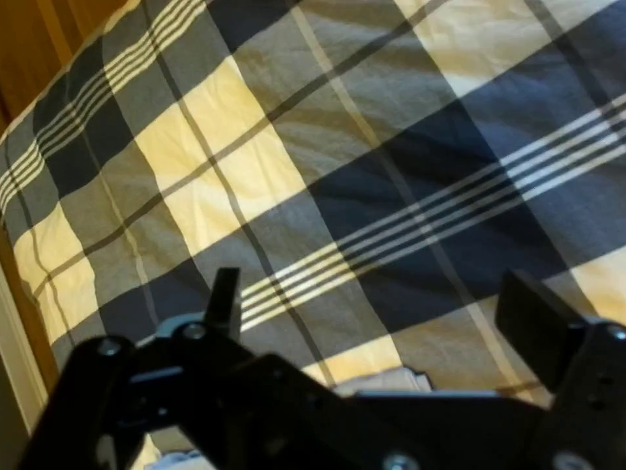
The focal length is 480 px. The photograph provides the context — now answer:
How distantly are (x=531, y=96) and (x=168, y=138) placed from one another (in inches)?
14.06

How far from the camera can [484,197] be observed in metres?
0.399

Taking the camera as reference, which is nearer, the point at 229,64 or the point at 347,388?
the point at 347,388

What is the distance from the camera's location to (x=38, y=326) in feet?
5.448

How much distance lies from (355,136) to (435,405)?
363 millimetres

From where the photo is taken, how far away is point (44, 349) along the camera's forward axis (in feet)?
5.415

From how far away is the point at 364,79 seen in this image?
0.429 metres

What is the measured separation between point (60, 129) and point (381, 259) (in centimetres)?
45.0

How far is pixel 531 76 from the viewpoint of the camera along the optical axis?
37.9 cm

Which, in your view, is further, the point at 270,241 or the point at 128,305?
the point at 128,305

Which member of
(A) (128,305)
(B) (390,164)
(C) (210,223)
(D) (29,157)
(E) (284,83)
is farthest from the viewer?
(D) (29,157)

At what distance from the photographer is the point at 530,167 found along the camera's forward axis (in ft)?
1.257

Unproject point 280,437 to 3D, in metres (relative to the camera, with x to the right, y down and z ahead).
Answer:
(-0.006, 0.035, 0.082)

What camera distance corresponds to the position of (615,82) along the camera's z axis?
0.359 metres

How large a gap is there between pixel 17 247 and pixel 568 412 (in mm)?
730

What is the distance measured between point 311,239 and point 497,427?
1.229ft

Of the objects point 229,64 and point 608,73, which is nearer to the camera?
point 608,73

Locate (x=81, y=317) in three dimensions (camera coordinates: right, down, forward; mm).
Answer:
(-296, 106, 592)

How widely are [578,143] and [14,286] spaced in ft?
6.162

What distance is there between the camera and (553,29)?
370 mm

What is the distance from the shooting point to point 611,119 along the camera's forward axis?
36.2 centimetres

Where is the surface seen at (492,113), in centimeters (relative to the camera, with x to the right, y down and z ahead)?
(14.1, -9.6, 39.1)

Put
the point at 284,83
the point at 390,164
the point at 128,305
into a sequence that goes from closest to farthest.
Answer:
1. the point at 390,164
2. the point at 284,83
3. the point at 128,305
